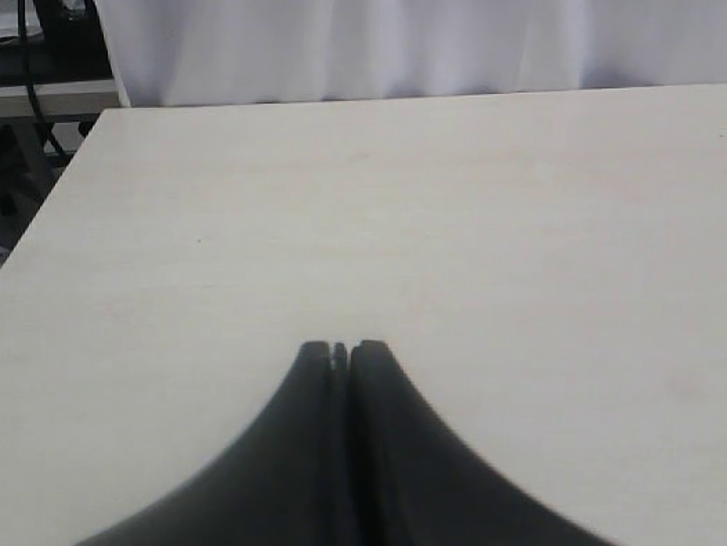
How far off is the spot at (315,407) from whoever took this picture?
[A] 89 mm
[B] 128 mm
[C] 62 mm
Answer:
[A] 89 mm
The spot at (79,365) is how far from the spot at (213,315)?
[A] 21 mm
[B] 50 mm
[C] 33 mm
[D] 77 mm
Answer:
[D] 77 mm
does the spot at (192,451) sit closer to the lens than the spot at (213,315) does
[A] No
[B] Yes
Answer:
[B] Yes
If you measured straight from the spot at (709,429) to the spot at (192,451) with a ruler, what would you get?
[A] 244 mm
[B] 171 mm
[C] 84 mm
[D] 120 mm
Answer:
[A] 244 mm
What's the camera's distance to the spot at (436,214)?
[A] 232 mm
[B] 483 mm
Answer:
[B] 483 mm
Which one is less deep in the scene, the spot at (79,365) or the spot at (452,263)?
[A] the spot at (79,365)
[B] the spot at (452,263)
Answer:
[A] the spot at (79,365)
